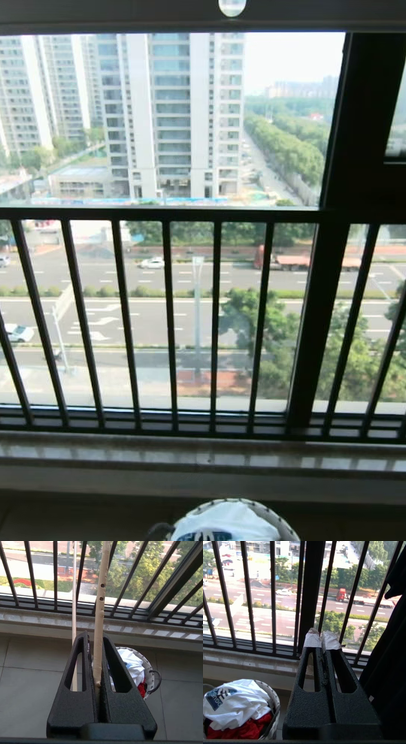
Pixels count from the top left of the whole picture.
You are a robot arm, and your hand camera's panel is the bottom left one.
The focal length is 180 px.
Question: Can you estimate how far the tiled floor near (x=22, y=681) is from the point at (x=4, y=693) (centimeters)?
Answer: About 14.1 centimeters apart.

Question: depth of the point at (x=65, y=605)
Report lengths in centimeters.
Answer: It's about 123.4 centimeters away.

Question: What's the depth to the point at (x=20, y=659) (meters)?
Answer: The point at (x=20, y=659) sits about 1.326 meters away.

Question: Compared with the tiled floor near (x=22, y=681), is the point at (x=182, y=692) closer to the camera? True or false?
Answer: False

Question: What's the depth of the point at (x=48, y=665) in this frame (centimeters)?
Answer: Somewhere near 135.9 centimeters.

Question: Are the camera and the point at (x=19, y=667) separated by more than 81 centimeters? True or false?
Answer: True

